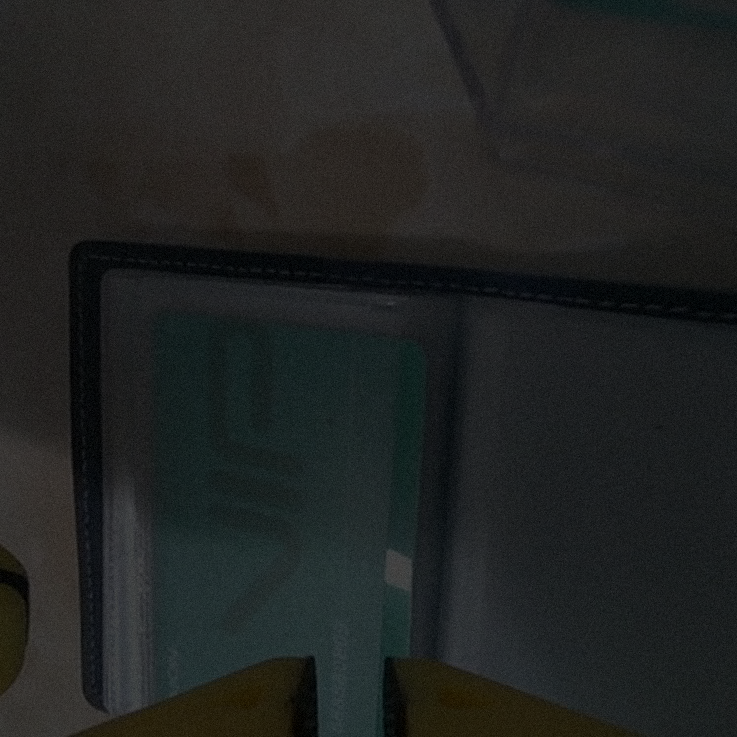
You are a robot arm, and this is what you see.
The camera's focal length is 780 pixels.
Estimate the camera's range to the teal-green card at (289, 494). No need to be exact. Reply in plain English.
In this image, the depth of the teal-green card at (289, 494) is roughly 128 mm.
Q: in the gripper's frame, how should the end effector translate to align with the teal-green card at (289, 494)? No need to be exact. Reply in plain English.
Aligning the claw with the teal-green card at (289, 494) in the gripper's frame takes 10 mm left and 3 mm up.
